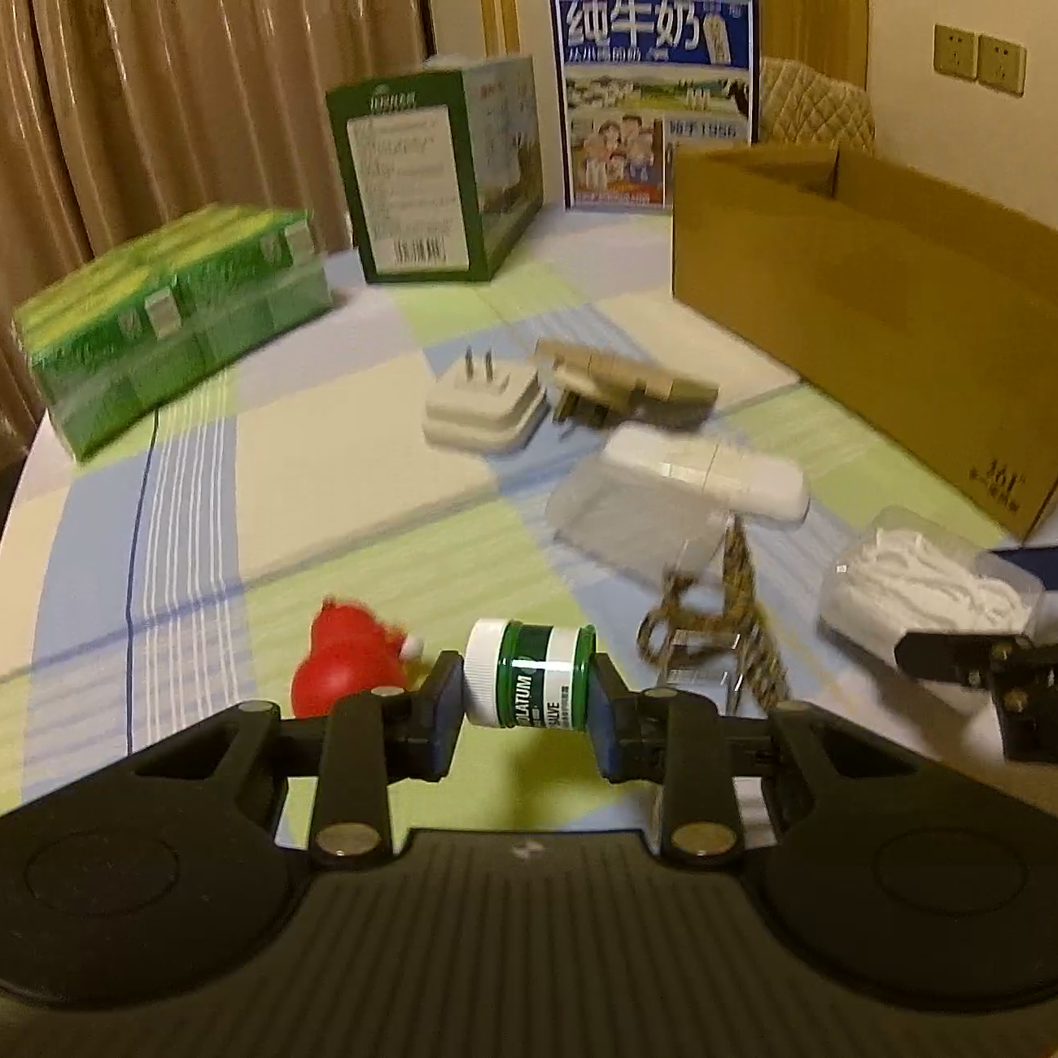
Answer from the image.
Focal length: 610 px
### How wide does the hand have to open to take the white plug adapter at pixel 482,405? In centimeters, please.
I'd say 7cm.

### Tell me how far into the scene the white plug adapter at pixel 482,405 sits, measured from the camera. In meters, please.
I'd say 0.34m.

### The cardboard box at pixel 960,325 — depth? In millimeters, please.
246mm from the camera.

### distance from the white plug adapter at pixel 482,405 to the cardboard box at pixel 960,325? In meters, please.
The distance is about 0.27m.

